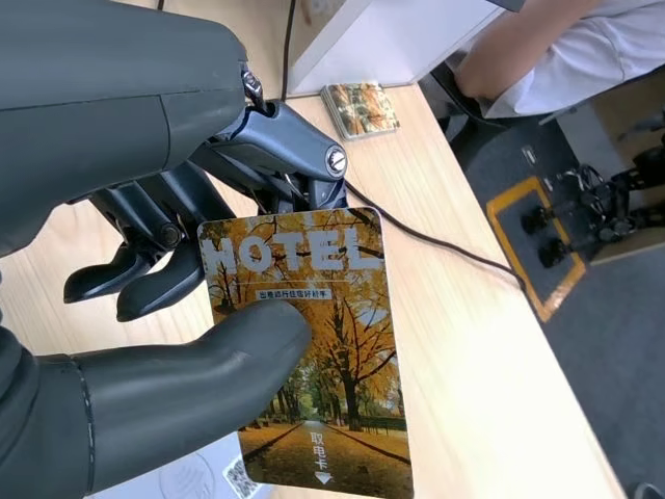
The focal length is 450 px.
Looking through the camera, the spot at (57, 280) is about 260 millimetres away.
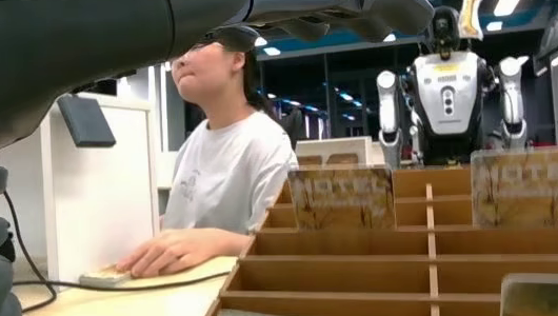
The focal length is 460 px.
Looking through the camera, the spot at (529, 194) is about 194 millimetres away.
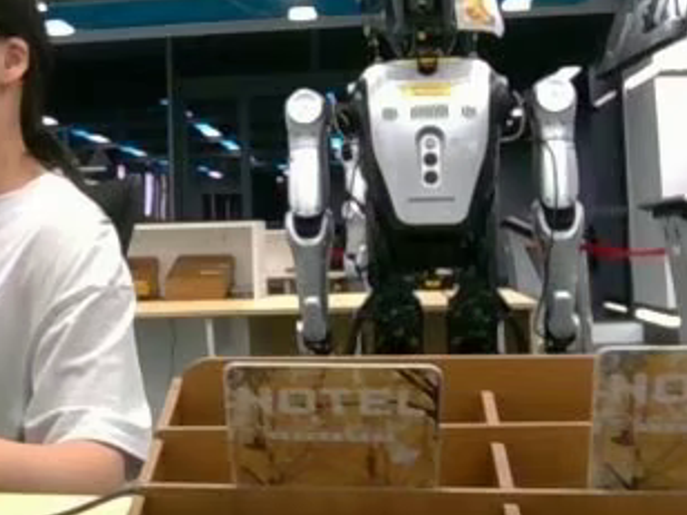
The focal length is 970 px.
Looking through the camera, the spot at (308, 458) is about 241 millimetres away.
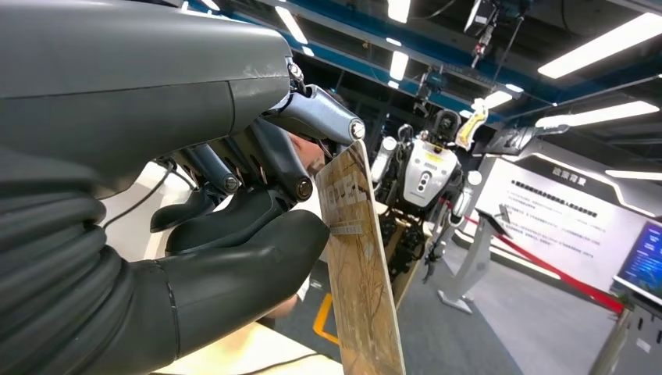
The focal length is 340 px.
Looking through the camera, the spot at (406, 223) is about 2103 millimetres away.
